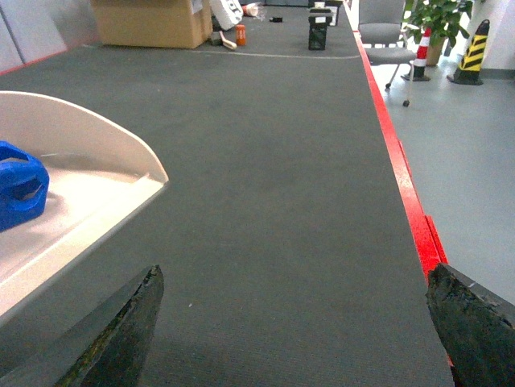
### Estimate how much forward motion is left before the fingertips draw level with the red edge strip @ 430,249. Round it.
0.29 meters

### How far should the hand move laterally to line up with the red edge strip @ 430,249? Round it.
0.23 meters right

